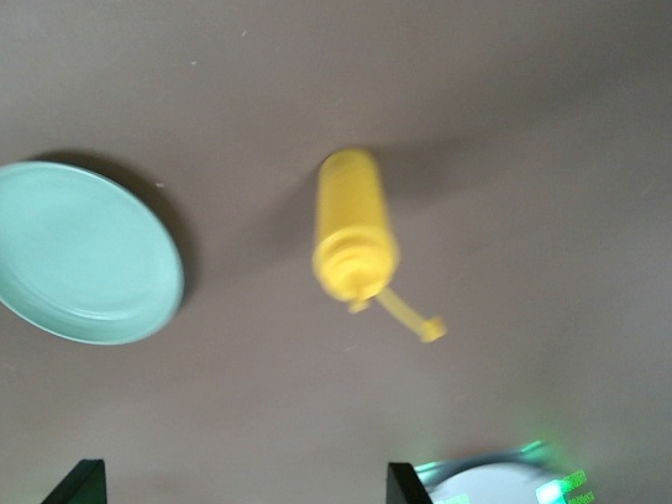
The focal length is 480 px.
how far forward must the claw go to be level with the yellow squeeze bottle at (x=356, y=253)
~11.7 centimetres.
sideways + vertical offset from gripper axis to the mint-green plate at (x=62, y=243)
19.7 centimetres to the left; 7.7 centimetres up.
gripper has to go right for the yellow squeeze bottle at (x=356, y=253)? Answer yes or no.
Yes.
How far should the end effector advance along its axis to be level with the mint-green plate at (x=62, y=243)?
~30.2 centimetres.
